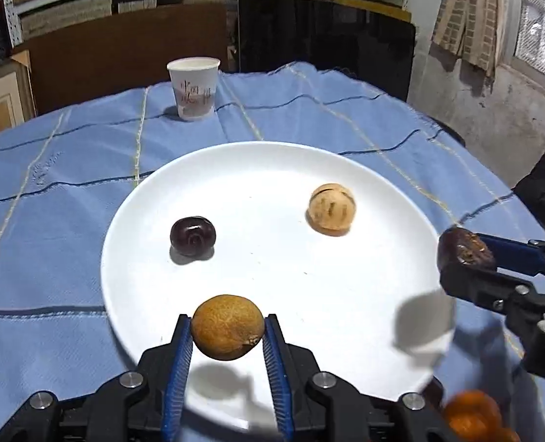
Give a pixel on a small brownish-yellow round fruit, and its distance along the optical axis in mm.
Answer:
[226,327], 104 mm

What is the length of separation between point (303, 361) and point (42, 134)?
517 mm

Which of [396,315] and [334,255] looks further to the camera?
[334,255]

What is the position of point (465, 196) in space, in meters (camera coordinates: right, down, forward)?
(0.254, -0.038, 0.332)

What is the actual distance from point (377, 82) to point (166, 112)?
1.375m

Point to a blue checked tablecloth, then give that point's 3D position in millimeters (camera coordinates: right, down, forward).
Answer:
[35,231], at (-225, 5, 223)

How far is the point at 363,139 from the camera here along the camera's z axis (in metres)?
0.409

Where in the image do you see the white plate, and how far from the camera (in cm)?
(386, 202), 26.7 cm

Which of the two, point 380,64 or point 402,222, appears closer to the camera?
point 402,222

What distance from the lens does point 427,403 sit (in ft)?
0.207

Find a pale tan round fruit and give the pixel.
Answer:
(331, 209)

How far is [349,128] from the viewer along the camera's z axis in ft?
1.410

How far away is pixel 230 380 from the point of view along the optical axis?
0.487 feet

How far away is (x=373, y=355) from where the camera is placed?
175 millimetres

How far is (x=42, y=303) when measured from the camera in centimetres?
17.2

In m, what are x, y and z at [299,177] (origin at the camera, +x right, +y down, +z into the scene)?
(0.026, -0.042, 0.291)

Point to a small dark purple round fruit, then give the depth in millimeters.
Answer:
[192, 236], 200 millimeters

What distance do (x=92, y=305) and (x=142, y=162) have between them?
191 mm

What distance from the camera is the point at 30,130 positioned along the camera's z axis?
1.265 ft

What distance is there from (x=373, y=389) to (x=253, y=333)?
9.6cm

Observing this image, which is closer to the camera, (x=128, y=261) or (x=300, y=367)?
(x=300, y=367)

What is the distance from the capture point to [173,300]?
0.610 feet
